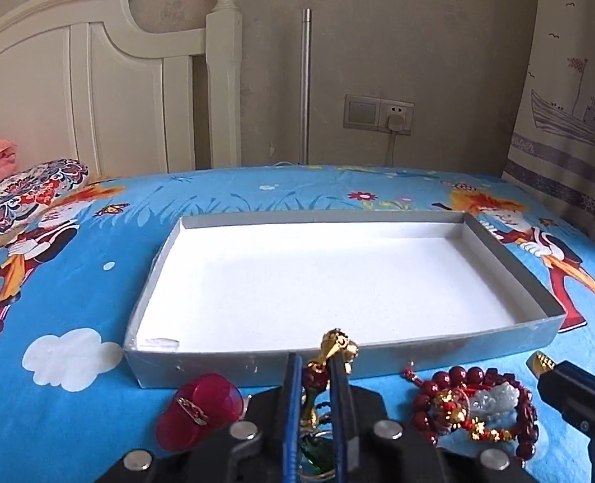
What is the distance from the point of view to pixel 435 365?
0.637 feet

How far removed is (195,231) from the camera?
1.035 ft

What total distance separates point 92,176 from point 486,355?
3.480ft

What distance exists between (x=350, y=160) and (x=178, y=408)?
0.832m

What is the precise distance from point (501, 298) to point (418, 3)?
800 mm

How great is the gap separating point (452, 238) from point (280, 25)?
0.714 meters

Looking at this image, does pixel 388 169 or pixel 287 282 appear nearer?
pixel 287 282

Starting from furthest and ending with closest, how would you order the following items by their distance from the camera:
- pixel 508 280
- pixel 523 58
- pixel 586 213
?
1. pixel 523 58
2. pixel 586 213
3. pixel 508 280

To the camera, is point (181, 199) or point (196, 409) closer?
point (196, 409)

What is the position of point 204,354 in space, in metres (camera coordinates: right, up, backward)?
(-0.049, -0.057, -0.167)

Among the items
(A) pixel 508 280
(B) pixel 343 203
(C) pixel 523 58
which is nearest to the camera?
(A) pixel 508 280

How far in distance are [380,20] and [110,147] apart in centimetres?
80.8

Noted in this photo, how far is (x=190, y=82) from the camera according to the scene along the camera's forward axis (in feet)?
2.598

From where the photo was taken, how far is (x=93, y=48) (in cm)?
74.5

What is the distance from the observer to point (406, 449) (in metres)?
0.060

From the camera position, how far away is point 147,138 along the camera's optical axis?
0.865 meters

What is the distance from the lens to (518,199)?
50.9cm

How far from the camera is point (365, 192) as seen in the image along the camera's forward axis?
47.4cm

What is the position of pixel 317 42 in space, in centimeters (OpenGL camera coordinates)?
(4.3, 50.4, -76.7)

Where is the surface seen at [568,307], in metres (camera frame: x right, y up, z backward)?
(0.256, -0.055, -0.248)

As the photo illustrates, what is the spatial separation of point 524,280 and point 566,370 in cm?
14.0

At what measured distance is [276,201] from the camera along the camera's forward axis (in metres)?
0.435
